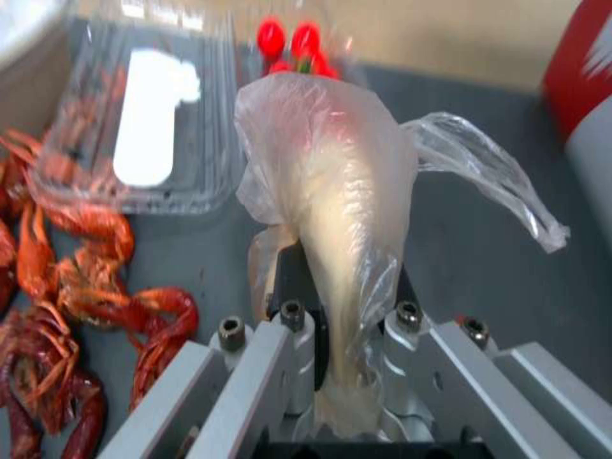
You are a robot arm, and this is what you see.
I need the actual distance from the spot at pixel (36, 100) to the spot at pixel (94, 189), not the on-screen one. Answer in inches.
3.3 in.
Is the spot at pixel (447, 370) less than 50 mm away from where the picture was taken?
No.
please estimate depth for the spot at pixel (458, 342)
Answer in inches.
3.0 in.
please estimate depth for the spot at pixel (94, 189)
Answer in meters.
0.182 m.
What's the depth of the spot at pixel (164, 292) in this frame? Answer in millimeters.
157 mm.
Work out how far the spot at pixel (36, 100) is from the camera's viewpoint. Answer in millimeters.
212 mm.
